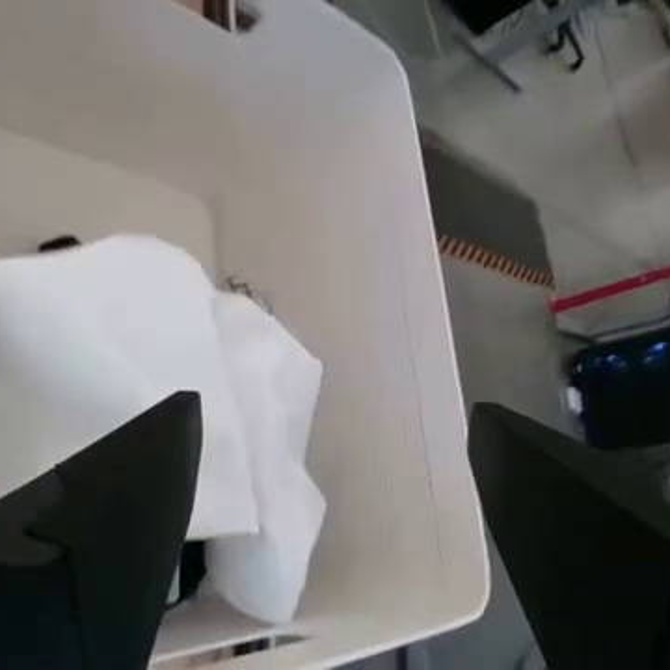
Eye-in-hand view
Figure out the distance from the fingertips to the folded white garment at (82, 354). Answer in cm. Just the number. Answer: 16.3
How distant is the white rectangular plastic tub at (352, 205) from the gripper fingertips in cm? Just the number. Answer: 35.1
